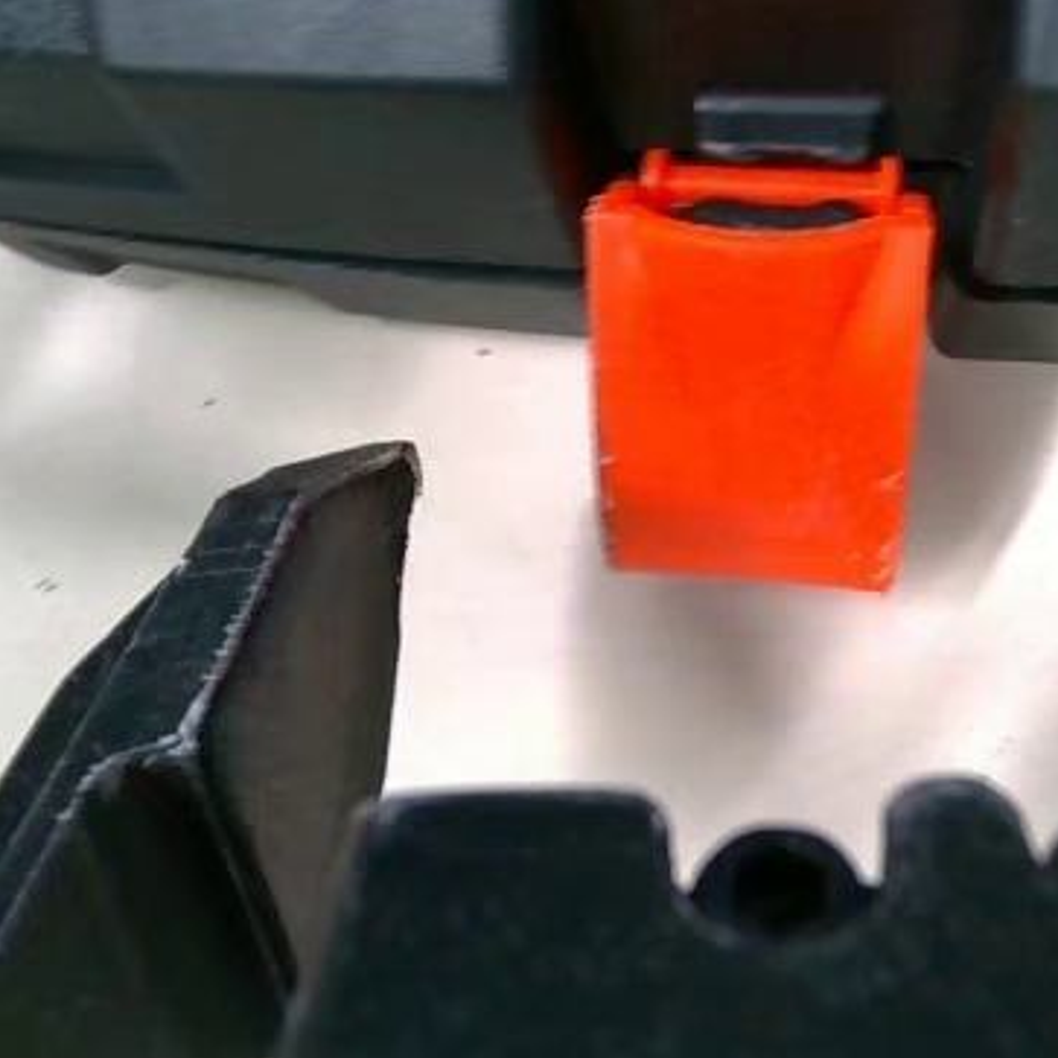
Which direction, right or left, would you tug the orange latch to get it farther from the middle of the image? right
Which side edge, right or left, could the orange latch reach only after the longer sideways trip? left
